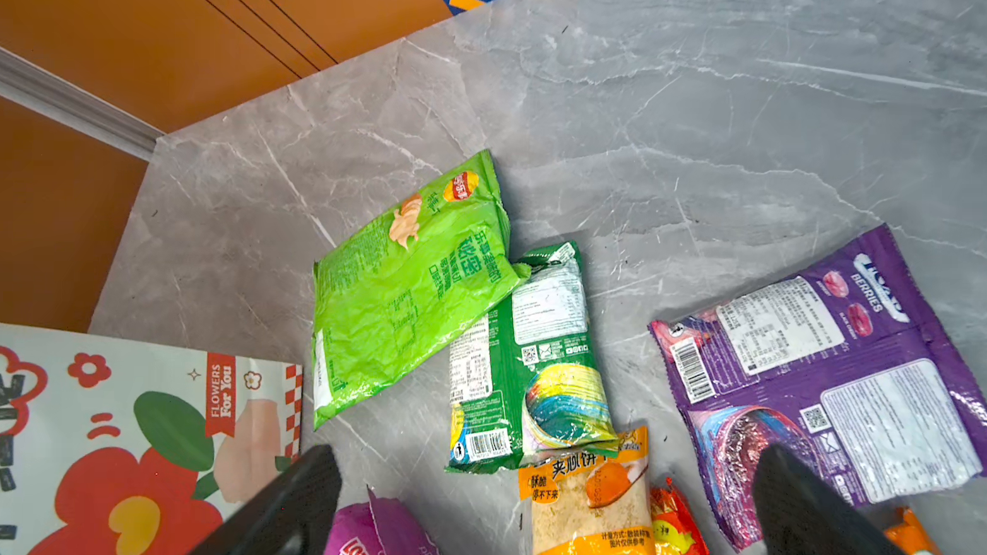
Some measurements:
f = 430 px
If the camera had to face away from the purple grape packet @ (821,366), which way would it rotate, left or right? Answer: left
Which way does the purple grape packet @ (821,366) travel if it's shoved inward, toward the photo's middle, right or left? Answer: left
From the camera's view, which side of the gripper is the green packet @ (417,276) not on, left or right? Answer: right
Suppose someone stood far beyond both objects, looking straight back toward the camera. Which would be farther from them, the green packet @ (417,276) or the purple grape packet @ (821,366)? Answer: the purple grape packet
Were the two exactly the same model, which would appear bigger in this gripper's view, the green packet @ (417,276) or the purple grape packet @ (821,366)? Answer: the purple grape packet
